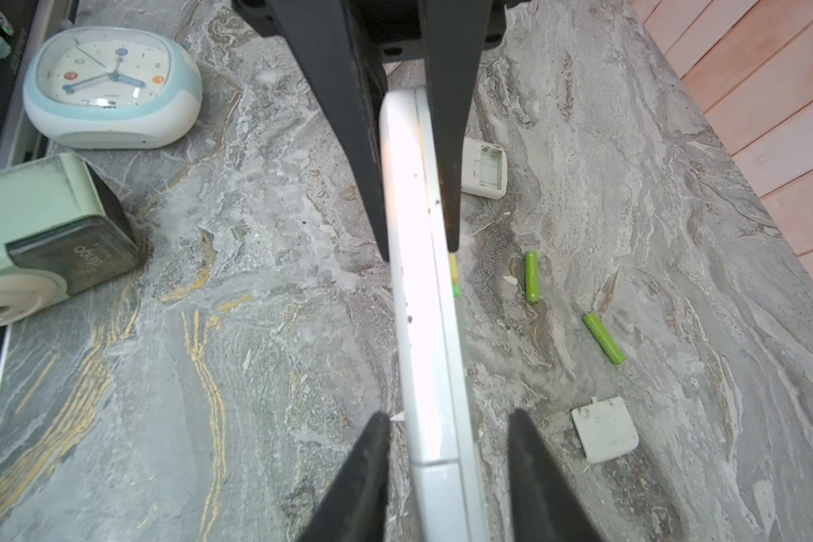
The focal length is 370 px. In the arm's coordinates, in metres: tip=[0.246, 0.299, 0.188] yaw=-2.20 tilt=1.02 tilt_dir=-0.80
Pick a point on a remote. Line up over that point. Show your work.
Remote: pixel (430, 354)
Going straight down, the gripper lands at: (442, 430)
Offset right in the image ≈ -0.007 m
Offset up in the image ≈ 0.015 m
Image right, in the arm's axes = (cos(yaw), sin(yaw)) = (cos(-2.20), sin(-2.20)) = (-0.589, -0.808)
Image up, in the arm's axes = (-sin(yaw), cos(yaw)) = (0.808, -0.589)
Move = offset right × image right + offset up × image up = -0.007 × (-0.589, -0.808) + 0.015 × (0.808, -0.589) = (0.016, -0.003) m
Goal = tip + move = (0.246, 0.299) + (0.016, -0.003) = (0.262, 0.296) m
Length of the move = √(0.016² + (-0.003)²) = 0.016 m
Already lined up (within 0.02 m)? 0.016 < 0.02, so yes
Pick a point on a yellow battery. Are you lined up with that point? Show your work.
Yellow battery: pixel (452, 266)
Going straight down, the gripper lands at: (442, 430)
Offset right in the image ≈ -0.001 m
Offset up in the image ≈ 0.036 m
Image right, in the arm's axes = (cos(yaw), sin(yaw)) = (cos(-2.20), sin(-2.20)) = (-0.589, -0.808)
Image up, in the arm's axes = (-sin(yaw), cos(yaw)) = (0.808, -0.589)
Move = offset right × image right + offset up × image up = -0.001 × (-0.589, -0.808) + 0.036 × (0.808, -0.589) = (0.030, -0.020) m
Goal = tip + move = (0.246, 0.299) + (0.030, -0.020) = (0.276, 0.279) m
Length of the move = √(0.030² + (-0.020)²) = 0.036 m
Lined up (within 0.02 m)? 0.036 ≥ 0.02, so no
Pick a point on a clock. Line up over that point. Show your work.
Clock: pixel (110, 86)
Going straight down, the gripper lands at: (442, 430)
Offset right in the image ≈ -0.208 m
Offset up in the image ≈ 0.207 m
Image right, in the arm's axes = (cos(yaw), sin(yaw)) = (cos(-2.20), sin(-2.20)) = (-0.589, -0.808)
Image up, in the arm's axes = (-sin(yaw), cos(yaw)) = (0.808, -0.589)
Move = offset right × image right + offset up × image up = -0.208 × (-0.589, -0.808) + 0.207 × (0.808, -0.589) = (0.290, 0.046) m
Goal = tip + move = (0.246, 0.299) + (0.290, 0.046) = (0.536, 0.345) m
Length of the move = √(0.290² + 0.046²) = 0.294 m
Already lined up (within 0.02 m)? 0.294 ≥ 0.02, so no
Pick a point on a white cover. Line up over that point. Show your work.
White cover: pixel (604, 429)
Going straight down, the gripper lands at: (442, 430)
Offset right in the image ≈ 0.172 m
Offset up in the image ≈ 0.008 m
Image right, in the arm's axes = (cos(yaw), sin(yaw)) = (cos(-2.20), sin(-2.20)) = (-0.589, -0.808)
Image up, in the arm's axes = (-sin(yaw), cos(yaw)) = (0.808, -0.589)
Move = offset right × image right + offset up × image up = 0.172 × (-0.589, -0.808) + 0.008 × (0.808, -0.589) = (-0.095, -0.144) m
Goal = tip + move = (0.246, 0.299) + (-0.095, -0.144) = (0.151, 0.155) m
Length of the move = √((-0.095)² + (-0.144)²) = 0.173 m
Already lined up (within 0.02 m)? 0.173 ≥ 0.02, so no
